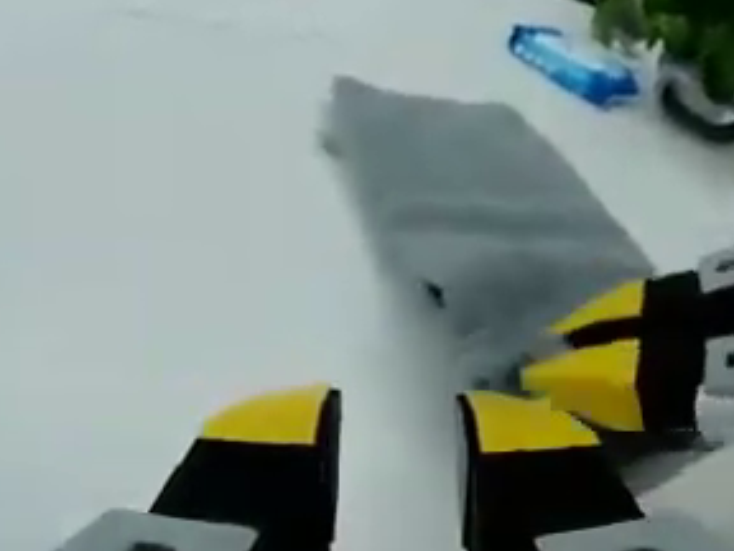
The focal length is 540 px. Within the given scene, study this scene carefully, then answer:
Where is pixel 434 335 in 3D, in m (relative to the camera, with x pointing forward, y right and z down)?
(0.268, 0.033, 0.030)

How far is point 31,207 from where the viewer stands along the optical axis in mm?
250

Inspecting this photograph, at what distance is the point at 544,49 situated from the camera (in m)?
0.613

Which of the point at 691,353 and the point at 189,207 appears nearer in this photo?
the point at 691,353

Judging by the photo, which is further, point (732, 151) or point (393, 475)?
point (732, 151)

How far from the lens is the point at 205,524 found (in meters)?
0.068

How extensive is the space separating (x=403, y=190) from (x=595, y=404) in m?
0.218

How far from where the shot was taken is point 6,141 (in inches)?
10.96

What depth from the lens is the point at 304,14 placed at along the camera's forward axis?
22.07 inches

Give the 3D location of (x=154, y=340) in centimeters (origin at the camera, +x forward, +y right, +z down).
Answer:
(22.2, -9.1, 3.1)

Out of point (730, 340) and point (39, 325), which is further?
point (39, 325)

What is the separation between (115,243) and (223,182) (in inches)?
3.20

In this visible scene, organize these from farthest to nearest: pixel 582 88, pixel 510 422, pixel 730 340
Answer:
pixel 582 88 > pixel 730 340 > pixel 510 422

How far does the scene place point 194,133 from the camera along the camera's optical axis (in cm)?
33.8

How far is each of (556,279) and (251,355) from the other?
0.172 meters

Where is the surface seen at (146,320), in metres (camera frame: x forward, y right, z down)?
(0.229, -0.098, 0.023)

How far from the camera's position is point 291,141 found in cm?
36.0

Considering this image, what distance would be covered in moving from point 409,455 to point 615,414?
8.9 cm

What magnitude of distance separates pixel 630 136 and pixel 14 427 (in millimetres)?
608

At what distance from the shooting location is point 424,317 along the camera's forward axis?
27.5 centimetres

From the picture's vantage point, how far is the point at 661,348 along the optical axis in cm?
15.1

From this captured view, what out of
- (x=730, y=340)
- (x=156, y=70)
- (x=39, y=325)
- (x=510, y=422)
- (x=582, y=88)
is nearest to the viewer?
(x=510, y=422)

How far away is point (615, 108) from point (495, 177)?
1.092 feet
